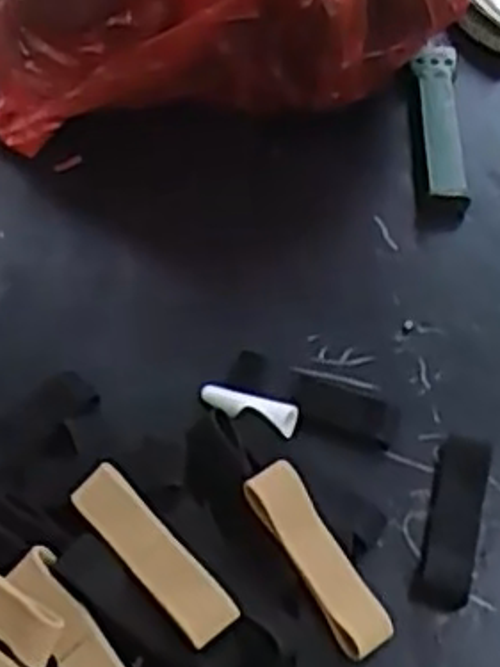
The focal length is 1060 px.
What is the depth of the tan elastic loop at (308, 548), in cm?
31.8
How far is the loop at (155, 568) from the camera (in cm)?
31.4
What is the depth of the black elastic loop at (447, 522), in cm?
35.1
